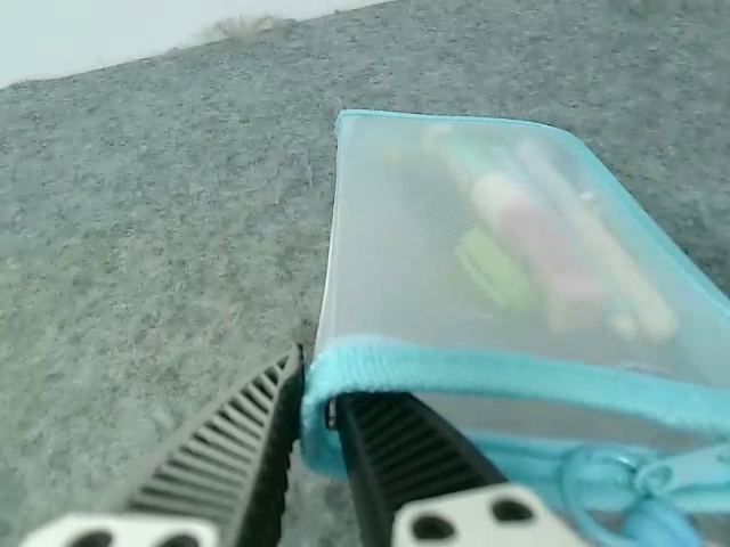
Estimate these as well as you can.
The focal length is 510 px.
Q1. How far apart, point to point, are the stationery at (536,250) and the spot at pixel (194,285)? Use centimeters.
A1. 13.9 cm

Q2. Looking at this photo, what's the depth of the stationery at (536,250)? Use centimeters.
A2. 18.7 cm

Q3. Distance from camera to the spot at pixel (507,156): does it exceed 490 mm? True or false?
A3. false

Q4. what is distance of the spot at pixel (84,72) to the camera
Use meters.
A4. 0.343 m

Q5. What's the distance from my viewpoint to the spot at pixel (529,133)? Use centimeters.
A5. 22.9 cm

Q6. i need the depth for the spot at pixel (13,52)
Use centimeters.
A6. 32.8 cm

